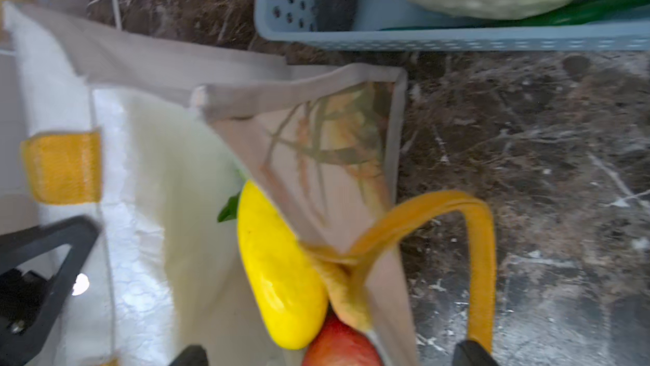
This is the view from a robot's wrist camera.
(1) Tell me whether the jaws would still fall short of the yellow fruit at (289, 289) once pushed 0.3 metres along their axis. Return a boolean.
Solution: false
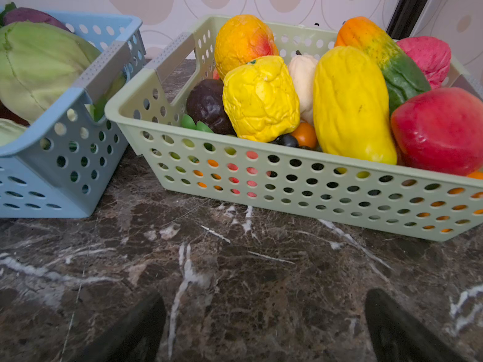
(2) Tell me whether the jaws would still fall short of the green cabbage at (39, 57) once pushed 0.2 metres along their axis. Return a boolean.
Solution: false
